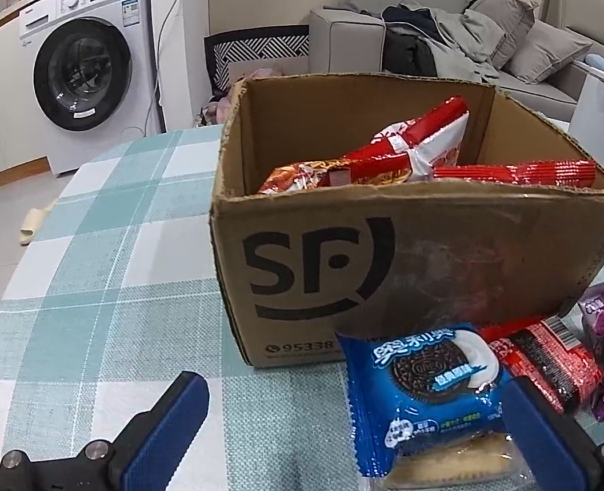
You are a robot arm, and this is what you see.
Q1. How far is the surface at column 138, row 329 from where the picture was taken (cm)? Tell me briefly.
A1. About 20.9 cm.

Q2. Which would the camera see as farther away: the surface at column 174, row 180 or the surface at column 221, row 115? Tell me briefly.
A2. It would be the surface at column 221, row 115.

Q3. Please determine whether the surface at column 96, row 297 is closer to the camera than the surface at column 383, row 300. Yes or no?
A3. No.

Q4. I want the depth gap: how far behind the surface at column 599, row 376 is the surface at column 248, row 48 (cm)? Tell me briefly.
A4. Estimated 162.2 cm.

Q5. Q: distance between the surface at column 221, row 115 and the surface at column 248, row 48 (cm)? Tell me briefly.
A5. I get 56.3 cm.

